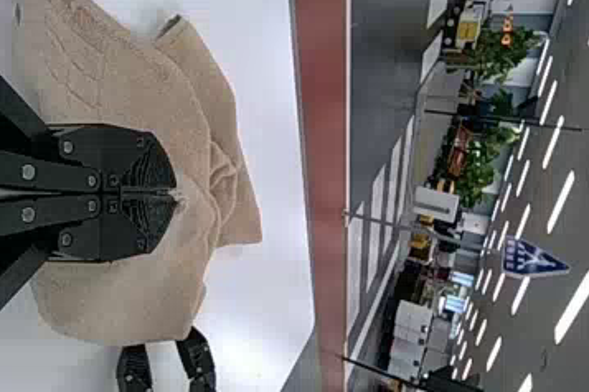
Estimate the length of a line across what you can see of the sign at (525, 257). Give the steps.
Actual size ≈ 42.8 cm
Edge pixels: (504, 257), (555, 257)
Apparent size = 555 - 504 = 51 px
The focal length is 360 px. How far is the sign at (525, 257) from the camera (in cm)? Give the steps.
Distance = focal length * actual size / apparent size = 360 * 42.8 / 51 = 302.1 cm
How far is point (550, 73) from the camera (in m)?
9.97
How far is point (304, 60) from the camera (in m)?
2.35
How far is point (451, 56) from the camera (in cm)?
793.5
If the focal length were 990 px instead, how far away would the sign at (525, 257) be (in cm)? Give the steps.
Distance = focal length * actual size / apparent size = 990 * 42.8 / 51 = 830.8 cm
